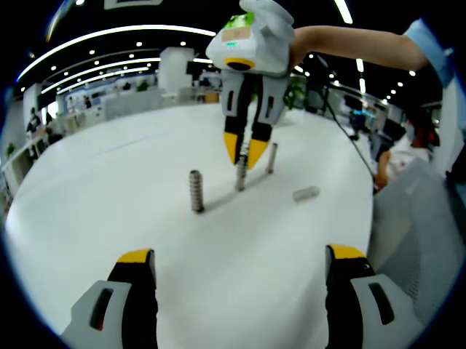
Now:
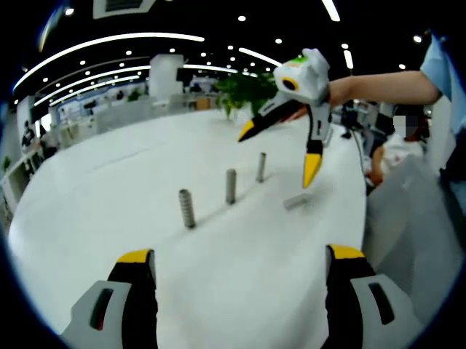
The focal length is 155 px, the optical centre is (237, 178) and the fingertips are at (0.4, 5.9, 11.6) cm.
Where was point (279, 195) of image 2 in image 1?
[288, 187]
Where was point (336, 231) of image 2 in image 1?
[342, 227]
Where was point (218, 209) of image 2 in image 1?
[226, 195]
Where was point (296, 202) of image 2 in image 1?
[305, 194]
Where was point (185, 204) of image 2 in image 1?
[195, 186]
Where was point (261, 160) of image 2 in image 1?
[272, 150]
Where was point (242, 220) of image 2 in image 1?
[250, 209]
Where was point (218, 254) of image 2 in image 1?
[225, 240]
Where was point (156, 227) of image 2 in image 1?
[162, 211]
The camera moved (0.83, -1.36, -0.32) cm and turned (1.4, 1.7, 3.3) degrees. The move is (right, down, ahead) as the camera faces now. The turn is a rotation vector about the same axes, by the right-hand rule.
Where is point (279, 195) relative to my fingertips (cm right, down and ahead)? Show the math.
Match in image 1: (288, 187)
Lens distortion: small
Without the rotation = (288, 187) rotated by (-1.4, -1.7, -3.3) degrees = (284, 188)
Parallax in y = 188 - 195 = -7 px, too small to triangulate
Depth: about 26.6 cm
Right of the camera: about 7.3 cm
Down from the camera: about 3.1 cm
Offset = (right, down, depth) - fingertips = (7.3, 3.1, 26.6) - (0.4, 5.9, 11.6) = (6.9, -2.8, 15.0) cm
Would the fingertips close on that exact spot? no
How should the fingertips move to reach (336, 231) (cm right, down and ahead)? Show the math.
Match in image 1: (342, 227)
Lens distortion: too large to triangulate
Depth: about 19.3 cm
Right of the camera: about 15.1 cm
Down from the camera: about 8.2 cm
Offset = (right, down, depth) - fingertips = (15.1, 8.2, 19.3) - (0.4, 5.9, 11.6) = (14.7, 2.3, 7.7) cm
Would the fingertips close on that exact spot? no
